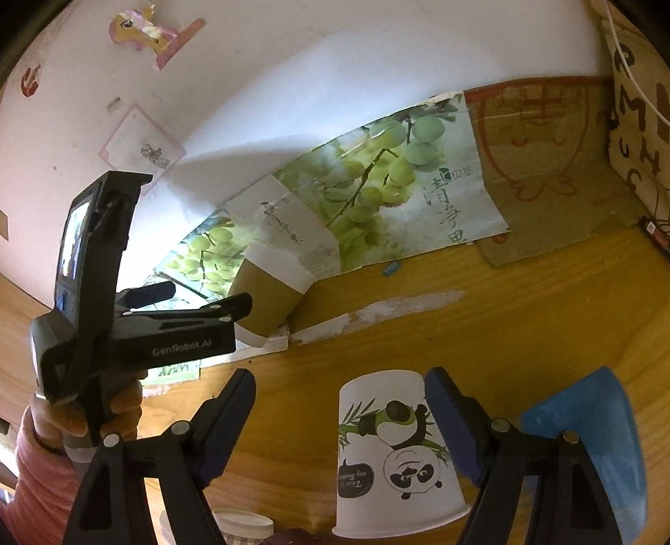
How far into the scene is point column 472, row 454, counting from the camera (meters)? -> 0.060
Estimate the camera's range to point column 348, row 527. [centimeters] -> 8.0
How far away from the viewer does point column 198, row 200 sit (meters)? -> 0.221
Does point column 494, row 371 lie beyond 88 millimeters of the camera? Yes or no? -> yes
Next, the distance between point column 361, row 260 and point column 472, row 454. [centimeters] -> 20.1
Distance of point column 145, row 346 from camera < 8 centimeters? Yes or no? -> no
